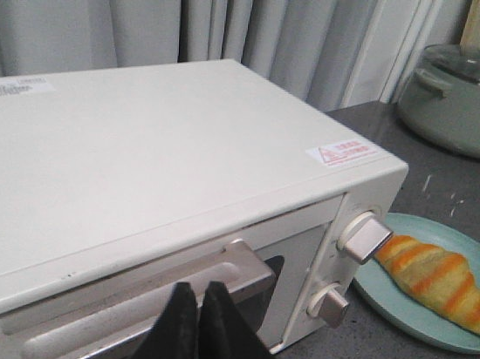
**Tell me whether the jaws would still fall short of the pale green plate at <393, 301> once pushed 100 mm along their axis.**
Yes.

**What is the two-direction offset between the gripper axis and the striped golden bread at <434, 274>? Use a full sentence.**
Move the gripper 9.5 in to the right and 6.4 in down.

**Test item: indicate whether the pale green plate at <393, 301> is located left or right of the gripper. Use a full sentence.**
Horizontally, the pale green plate at <393, 301> is offset from the gripper to the right.

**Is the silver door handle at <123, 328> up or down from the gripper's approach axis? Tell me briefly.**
Shift down.

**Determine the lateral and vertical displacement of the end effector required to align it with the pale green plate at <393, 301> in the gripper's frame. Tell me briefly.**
Shift 8.0 in to the right and 7.5 in down.

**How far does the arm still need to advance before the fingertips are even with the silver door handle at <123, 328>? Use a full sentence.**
The forward distance from the fingertips along the tool axis to the silver door handle at <123, 328> is 1.9 in.

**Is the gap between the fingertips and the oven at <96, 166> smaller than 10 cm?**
No.

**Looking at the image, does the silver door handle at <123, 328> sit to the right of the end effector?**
No.

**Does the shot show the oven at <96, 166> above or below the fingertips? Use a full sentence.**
The oven at <96, 166> appears above the fingertips in the shot.

